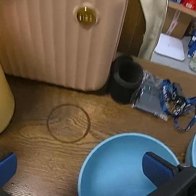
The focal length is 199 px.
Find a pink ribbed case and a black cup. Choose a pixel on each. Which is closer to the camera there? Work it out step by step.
Pink ribbed case: at (54, 26), depth ≈ 25.2 cm
Black cup: at (124, 79), depth ≈ 35.8 cm
Compare the depths: 25.2 < 35.8
Answer: pink ribbed case
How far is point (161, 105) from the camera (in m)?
0.368
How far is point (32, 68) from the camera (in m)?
0.340
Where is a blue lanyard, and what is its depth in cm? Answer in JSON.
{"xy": [168, 98], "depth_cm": 36.8}
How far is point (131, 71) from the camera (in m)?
0.351
